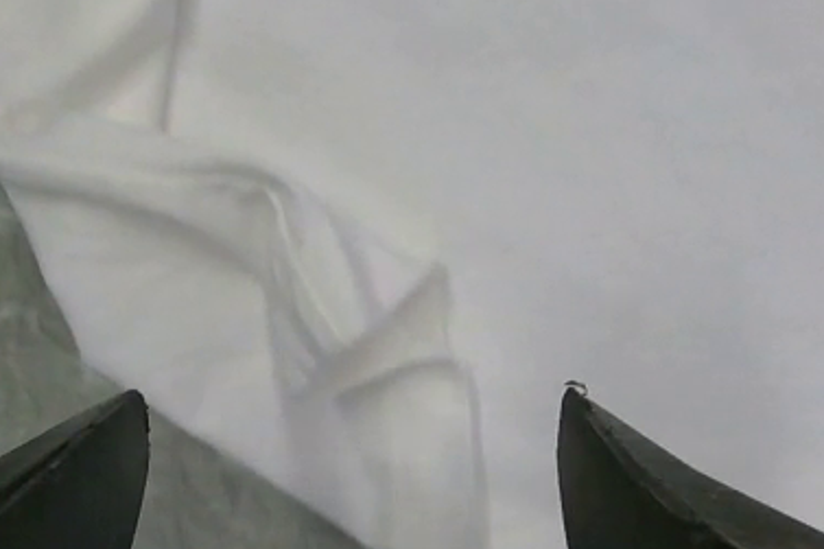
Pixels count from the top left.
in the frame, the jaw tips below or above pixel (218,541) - above
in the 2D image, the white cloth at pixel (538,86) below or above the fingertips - above
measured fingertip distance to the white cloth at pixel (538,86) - 11.4 cm
